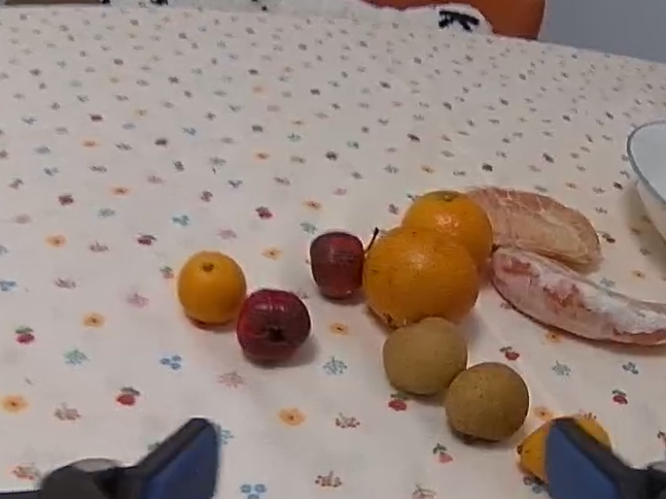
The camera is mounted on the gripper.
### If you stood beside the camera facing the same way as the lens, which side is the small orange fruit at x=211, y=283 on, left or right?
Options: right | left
left

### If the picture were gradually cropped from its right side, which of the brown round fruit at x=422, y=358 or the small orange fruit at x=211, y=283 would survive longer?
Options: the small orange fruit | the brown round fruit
the small orange fruit

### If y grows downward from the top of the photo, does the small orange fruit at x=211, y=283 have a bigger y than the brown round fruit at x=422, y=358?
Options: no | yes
no

